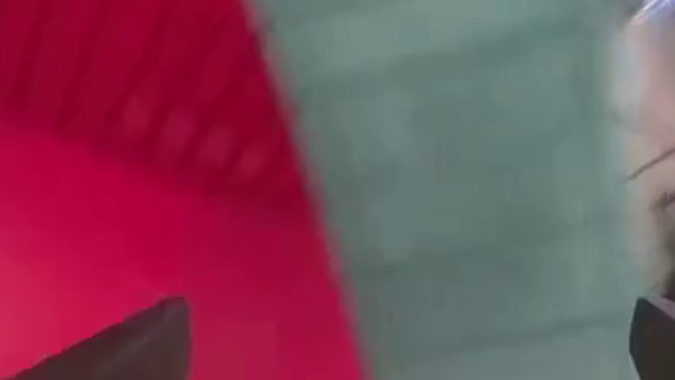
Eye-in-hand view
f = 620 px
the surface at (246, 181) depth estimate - 52.9 centimeters
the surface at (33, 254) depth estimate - 43.1 centimeters
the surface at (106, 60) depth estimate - 43.0 centimeters
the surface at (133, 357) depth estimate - 8.2 centimeters
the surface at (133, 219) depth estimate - 48.7 centimeters
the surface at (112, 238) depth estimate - 46.9 centimeters
